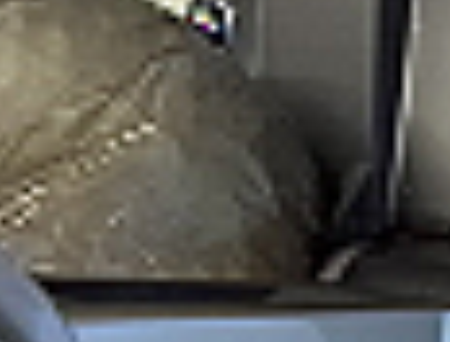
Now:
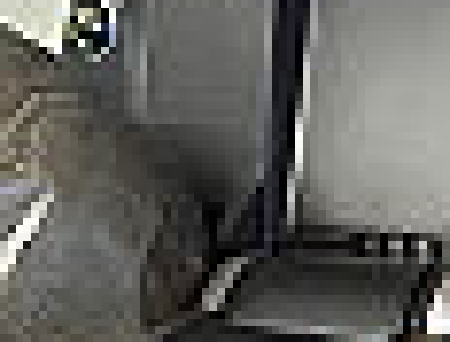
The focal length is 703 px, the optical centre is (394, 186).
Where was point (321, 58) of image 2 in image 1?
[423, 52]
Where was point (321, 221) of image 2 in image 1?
[422, 213]
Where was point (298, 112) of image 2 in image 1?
[399, 108]
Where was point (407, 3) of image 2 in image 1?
out of view
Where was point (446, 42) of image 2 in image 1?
out of view
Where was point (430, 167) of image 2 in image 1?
out of view
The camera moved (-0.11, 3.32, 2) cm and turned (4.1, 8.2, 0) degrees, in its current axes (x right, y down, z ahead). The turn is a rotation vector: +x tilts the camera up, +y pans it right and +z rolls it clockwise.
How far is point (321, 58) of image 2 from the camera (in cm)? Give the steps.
In image 1: (423, 52)
Lens distortion: small
Without the rotation = (423, 52) rotated by (-4.1, -8.2, 0) degrees = (322, 103)
Parallax in y = 103 - 58 = 45 px
Pixels from centre = 103 - 186 = -83 px
Depth = (focal length * move down - pixels from centre * move ahead) / parallax = (703 * 3.32 - (-83) * 2) / 45 = (2333.96 - (-166)) / 45 = 2499.96 / 45 = 55.6 cm
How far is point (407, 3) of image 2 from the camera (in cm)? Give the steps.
In image 1: out of view, so can't triangulate
Depth: about 53.3 cm
